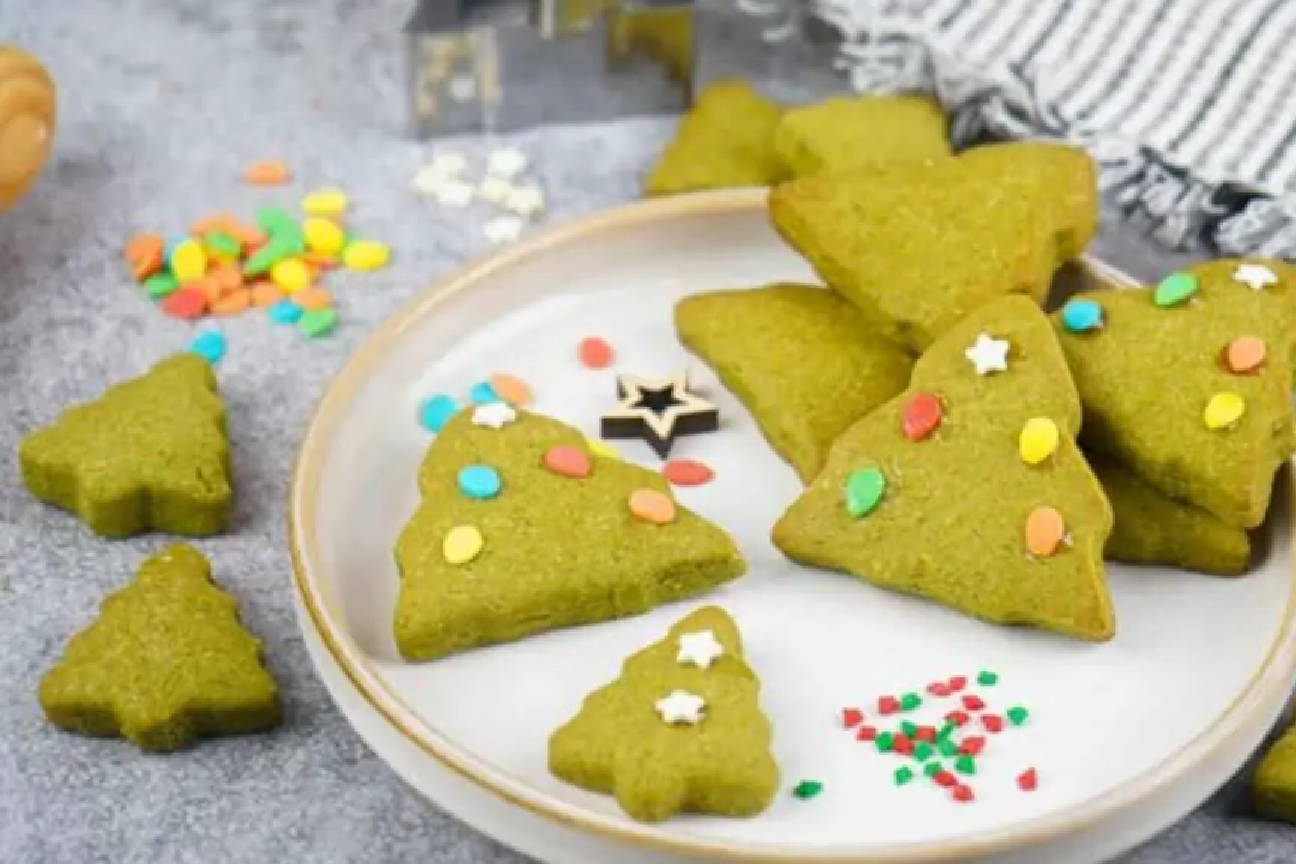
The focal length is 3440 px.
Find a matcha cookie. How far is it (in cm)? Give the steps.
Position in the image: (538, 538)
Endpoints: (394, 547), (725, 535)
Size in pixels = √((725 - 394)² + (547 - 535)²) = 331 px
True size ≈ 6.1 cm
Distance = focal length × true size / size in pixels = 3440 × 6.1 / 331 = 63.4 cm
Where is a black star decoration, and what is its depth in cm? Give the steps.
Position in the image: (658, 412)
Endpoints: (603, 415), (718, 412)
Size in pixels = √((718 - 603)² + (415 - 412)²) = 115 px
True size ≈ 2.3 cm
Distance = focal length × true size / size in pixels = 3440 × 2.3 / 115 = 68.8 cm
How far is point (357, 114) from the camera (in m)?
0.789
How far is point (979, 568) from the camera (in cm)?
62.2
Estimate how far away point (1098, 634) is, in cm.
61.9
